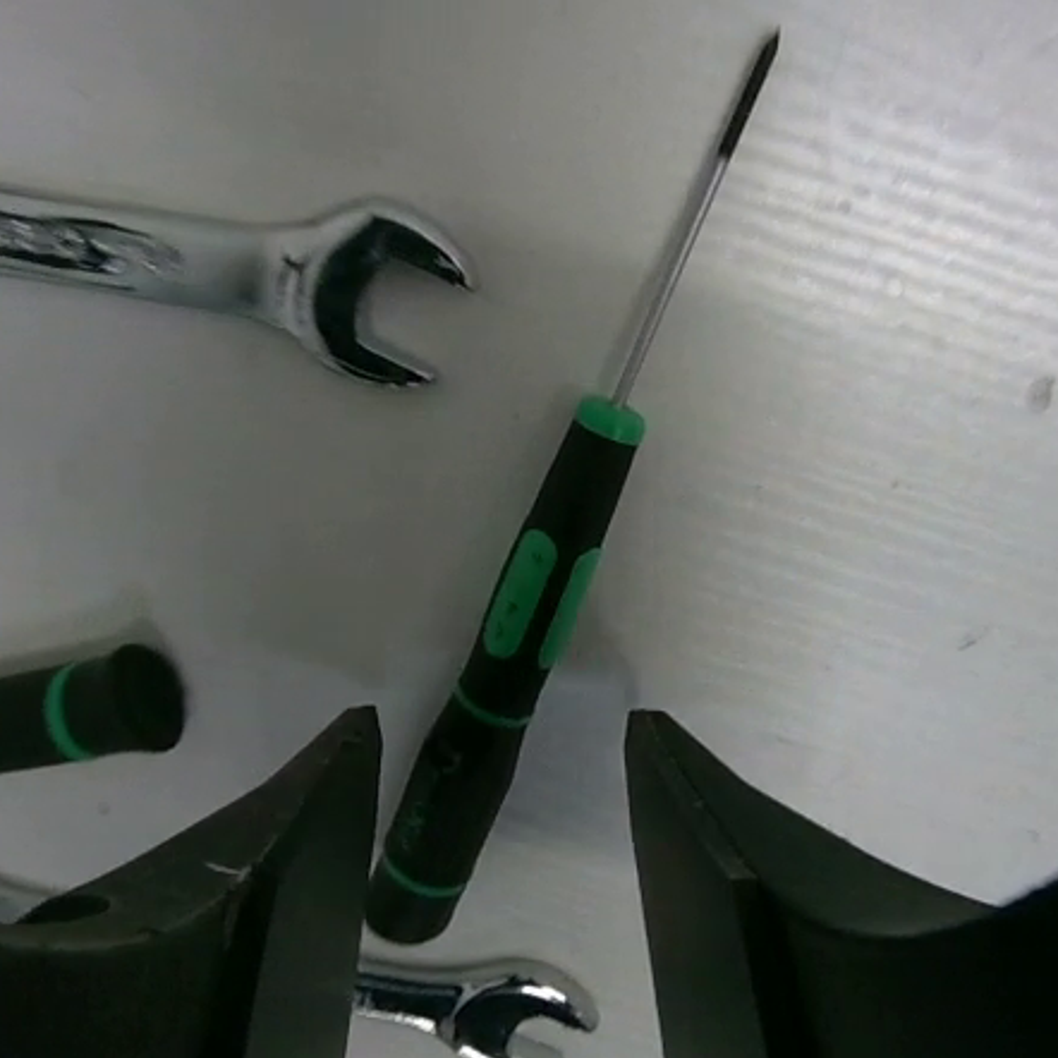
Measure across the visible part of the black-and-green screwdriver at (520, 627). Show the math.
Physical span ~ 13.1 cm
Edges: (395, 942), (707, 161)
Apparent span = sqrt((707 - 395)**2 + (942 - 161)**2) = 841 px
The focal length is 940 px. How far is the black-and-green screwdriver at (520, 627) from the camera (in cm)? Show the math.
Distance from the camera = focal length * physical span / apparent span = 940 * 13.1 / 841 = 14.6 cm
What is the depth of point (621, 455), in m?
0.130
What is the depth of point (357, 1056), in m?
0.199
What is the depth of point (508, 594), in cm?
13.8
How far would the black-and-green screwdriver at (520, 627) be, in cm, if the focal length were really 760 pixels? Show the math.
Distance from the camera = focal length * physical span / apparent span = 760 * 13.1 / 841 = 11.8 cm
